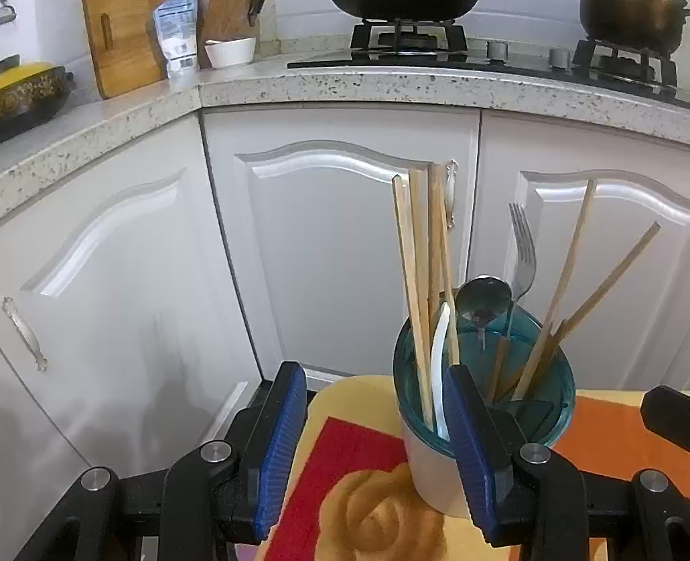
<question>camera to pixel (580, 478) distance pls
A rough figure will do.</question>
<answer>7 cm</answer>
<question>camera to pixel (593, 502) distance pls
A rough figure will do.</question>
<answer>6 cm</answer>
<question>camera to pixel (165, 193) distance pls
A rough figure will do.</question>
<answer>60 cm</answer>
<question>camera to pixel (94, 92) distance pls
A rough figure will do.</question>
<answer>70 cm</answer>
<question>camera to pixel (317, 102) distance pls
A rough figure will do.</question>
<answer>56 cm</answer>
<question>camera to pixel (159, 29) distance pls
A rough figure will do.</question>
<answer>72 cm</answer>
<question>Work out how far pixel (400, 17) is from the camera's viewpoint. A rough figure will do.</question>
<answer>65 cm</answer>
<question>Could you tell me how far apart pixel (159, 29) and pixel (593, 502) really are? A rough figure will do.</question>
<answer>100 cm</answer>
